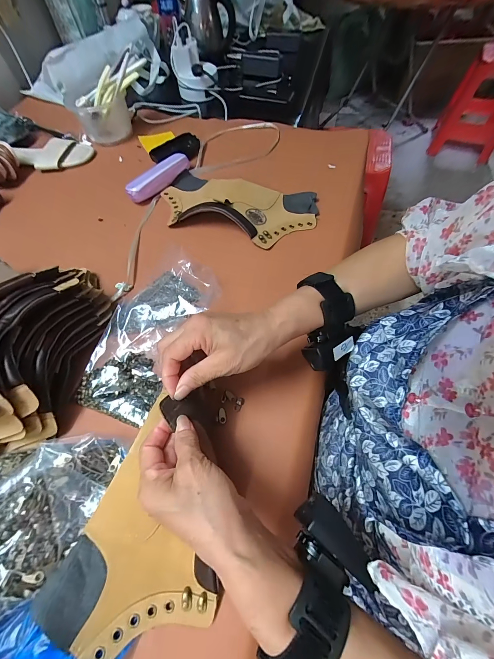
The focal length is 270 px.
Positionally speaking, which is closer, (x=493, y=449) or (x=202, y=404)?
(x=493, y=449)

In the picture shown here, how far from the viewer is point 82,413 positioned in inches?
14.10

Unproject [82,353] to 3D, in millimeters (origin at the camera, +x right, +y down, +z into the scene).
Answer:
(-231, 34, 386)

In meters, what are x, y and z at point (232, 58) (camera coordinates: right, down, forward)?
(-0.040, -0.755, 0.766)

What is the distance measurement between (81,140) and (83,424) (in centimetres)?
64.5

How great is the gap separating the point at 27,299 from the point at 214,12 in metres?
0.91

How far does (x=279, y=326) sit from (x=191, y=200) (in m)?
0.38

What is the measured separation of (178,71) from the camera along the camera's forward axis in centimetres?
67.6

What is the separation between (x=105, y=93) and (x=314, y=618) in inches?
33.37

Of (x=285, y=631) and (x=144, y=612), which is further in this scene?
(x=144, y=612)

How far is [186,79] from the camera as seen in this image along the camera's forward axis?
26.98 inches

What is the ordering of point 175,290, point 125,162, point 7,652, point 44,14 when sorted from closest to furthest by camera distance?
point 7,652, point 175,290, point 125,162, point 44,14

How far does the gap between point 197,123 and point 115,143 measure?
19.6cm

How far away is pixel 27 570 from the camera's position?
0.853ft

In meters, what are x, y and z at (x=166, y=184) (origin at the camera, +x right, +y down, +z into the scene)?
(-0.160, -0.288, 0.546)

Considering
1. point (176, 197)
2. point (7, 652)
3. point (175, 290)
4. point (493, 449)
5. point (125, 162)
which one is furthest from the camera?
point (125, 162)

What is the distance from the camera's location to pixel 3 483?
28.2 centimetres

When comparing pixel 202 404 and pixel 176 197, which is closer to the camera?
pixel 202 404

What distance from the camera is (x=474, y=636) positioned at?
13.7 cm

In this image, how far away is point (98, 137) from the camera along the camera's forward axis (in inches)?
23.95

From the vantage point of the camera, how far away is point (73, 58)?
2.134 ft

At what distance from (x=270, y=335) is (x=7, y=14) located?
3.678 ft

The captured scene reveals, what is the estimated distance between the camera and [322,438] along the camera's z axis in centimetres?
35.1
